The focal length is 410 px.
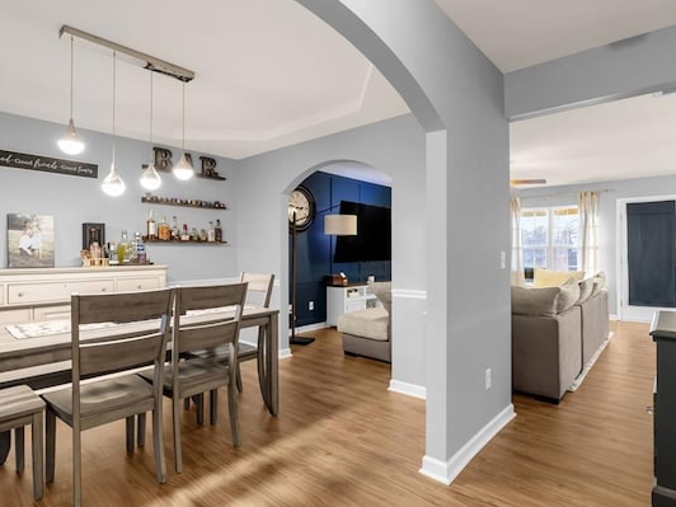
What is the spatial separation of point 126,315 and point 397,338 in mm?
2341

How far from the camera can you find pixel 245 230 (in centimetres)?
544

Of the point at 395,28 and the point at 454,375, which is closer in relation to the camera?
the point at 395,28

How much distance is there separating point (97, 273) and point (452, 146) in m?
3.52

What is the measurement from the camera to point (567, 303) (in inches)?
135

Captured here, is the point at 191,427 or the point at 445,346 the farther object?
the point at 191,427

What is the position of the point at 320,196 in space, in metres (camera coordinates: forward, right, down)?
(6.61, -0.27, -0.92)

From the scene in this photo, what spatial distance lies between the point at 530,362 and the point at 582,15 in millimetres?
2535

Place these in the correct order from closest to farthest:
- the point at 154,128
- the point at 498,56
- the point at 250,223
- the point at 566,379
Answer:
1. the point at 498,56
2. the point at 566,379
3. the point at 154,128
4. the point at 250,223

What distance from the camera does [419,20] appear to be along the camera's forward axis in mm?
2115

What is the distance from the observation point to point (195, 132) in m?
4.65

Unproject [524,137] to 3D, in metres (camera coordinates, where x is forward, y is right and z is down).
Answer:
(4.58, 2.12, -1.31)

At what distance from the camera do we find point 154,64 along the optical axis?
2.98m

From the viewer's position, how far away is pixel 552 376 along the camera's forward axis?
3.25 m

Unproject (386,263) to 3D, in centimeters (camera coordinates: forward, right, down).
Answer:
(794, 96, 20)

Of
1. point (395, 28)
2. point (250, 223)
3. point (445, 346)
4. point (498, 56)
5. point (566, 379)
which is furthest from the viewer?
point (250, 223)

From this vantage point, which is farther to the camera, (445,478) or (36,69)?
(36,69)

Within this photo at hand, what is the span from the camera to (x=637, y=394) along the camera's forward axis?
340 centimetres

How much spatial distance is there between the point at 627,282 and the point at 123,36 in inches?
308

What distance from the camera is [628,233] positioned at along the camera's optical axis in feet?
22.4

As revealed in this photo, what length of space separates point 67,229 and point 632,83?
16.1 ft

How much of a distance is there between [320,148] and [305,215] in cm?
199

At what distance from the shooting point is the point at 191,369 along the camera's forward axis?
2726 mm
